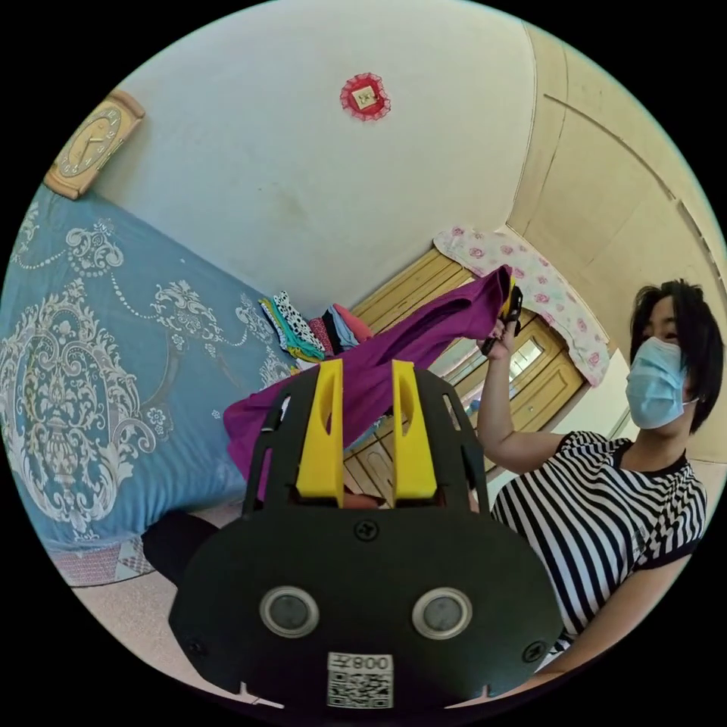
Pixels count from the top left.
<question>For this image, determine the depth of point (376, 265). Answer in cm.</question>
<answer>164.6 cm</answer>
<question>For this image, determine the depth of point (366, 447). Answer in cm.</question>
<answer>176.9 cm</answer>
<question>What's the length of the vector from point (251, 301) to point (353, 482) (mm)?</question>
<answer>1644 mm</answer>
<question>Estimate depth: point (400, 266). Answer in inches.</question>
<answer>73.1 in</answer>
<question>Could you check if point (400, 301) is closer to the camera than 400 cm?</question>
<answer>yes</answer>
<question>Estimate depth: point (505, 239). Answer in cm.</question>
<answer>158.0 cm</answer>
